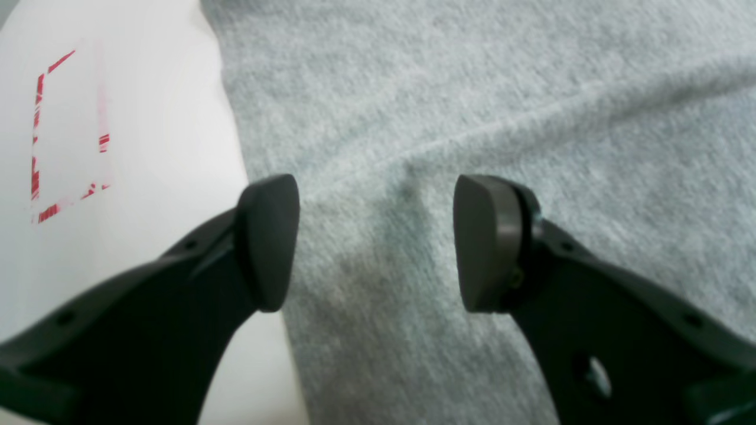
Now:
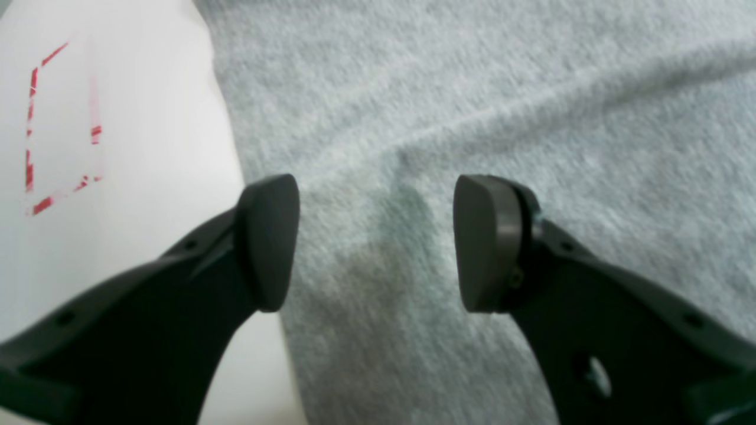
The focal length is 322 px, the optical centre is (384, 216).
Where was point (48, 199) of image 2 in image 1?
[54, 207]
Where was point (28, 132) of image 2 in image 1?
[34, 139]
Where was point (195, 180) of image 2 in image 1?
[201, 188]
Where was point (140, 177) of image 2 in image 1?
[146, 185]
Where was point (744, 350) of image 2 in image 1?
on the gripper
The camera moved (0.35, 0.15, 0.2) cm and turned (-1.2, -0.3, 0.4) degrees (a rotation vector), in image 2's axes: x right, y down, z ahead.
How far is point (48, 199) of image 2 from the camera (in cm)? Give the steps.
In image 1: (54, 207)
Lens distortion: small
With the camera's turn undone = (54, 207) rotated by (1.2, 0.3, -0.4) degrees = (57, 203)
Shift in x = 57 - 48 = 9 px, too small to triangulate
Depth by eye ≈ 21.1 cm
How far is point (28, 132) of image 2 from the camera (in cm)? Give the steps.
In image 1: (34, 139)
Lens distortion: too large to triangulate
Depth by eye ≈ 23.6 cm
